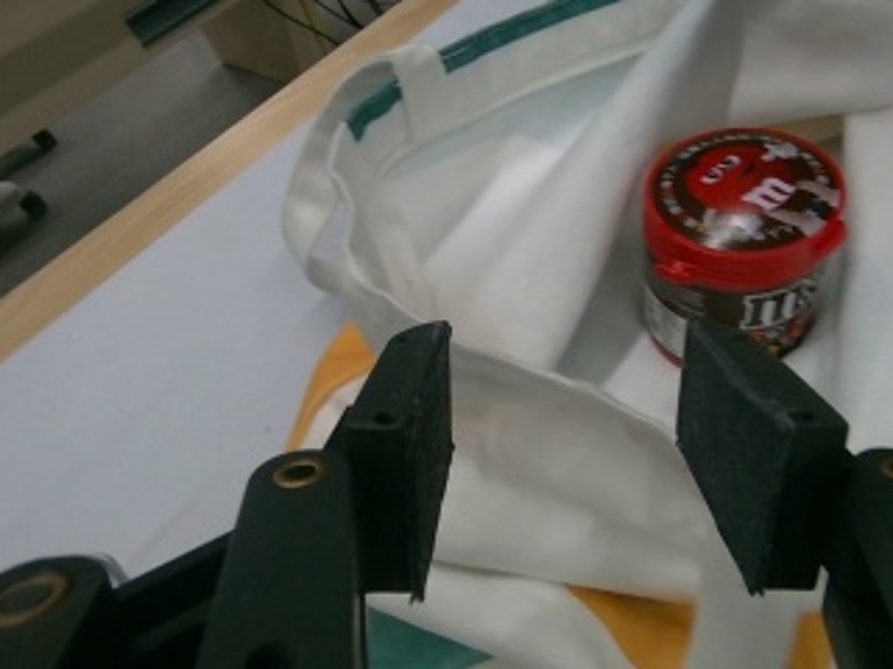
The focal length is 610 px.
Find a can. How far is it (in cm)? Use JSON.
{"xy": [746, 185], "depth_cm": 19.7}
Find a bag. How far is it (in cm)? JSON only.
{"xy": [461, 221], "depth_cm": 26.2}
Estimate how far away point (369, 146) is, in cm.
24.0
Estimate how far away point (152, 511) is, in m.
0.258
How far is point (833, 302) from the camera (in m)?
0.235
